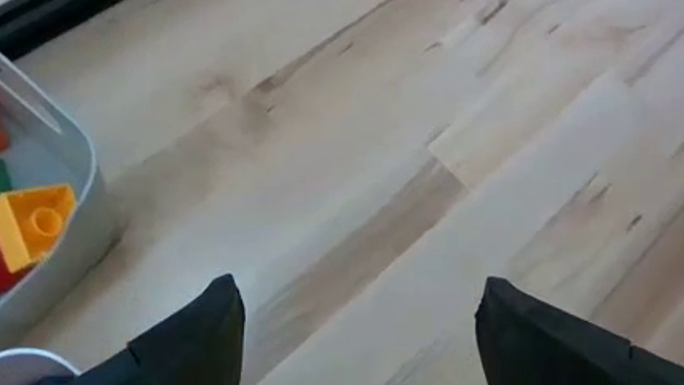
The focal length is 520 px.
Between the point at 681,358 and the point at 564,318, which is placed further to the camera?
the point at 681,358

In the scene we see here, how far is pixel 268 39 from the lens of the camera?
32.6 centimetres

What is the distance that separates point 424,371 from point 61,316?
18.7 cm

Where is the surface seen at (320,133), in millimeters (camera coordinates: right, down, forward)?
(-13, -34, 310)

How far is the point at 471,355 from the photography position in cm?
28.0

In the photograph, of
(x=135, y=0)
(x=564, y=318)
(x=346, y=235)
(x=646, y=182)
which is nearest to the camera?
(x=564, y=318)

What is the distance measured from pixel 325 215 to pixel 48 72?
7.01 inches

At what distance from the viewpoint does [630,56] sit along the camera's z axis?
0.380m

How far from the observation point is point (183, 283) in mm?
264

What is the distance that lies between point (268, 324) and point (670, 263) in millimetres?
247

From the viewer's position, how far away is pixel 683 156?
35.7cm

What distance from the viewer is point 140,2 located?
1.041ft

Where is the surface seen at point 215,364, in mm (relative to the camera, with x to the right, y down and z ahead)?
(-20, 27, 80)

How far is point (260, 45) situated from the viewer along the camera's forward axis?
323 mm

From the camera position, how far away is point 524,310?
8.9cm

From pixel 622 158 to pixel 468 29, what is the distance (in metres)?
0.131

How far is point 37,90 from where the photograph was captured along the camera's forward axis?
0.200 metres

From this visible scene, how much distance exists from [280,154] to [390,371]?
13.4 cm

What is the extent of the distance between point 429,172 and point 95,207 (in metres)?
0.188

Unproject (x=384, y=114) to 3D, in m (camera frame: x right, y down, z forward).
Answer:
(0.025, -0.047, 0.323)

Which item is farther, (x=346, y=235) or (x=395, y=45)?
(x=395, y=45)

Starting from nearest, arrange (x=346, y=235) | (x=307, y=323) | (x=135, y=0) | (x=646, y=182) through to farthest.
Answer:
(x=307, y=323) → (x=346, y=235) → (x=135, y=0) → (x=646, y=182)

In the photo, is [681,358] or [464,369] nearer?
[464,369]
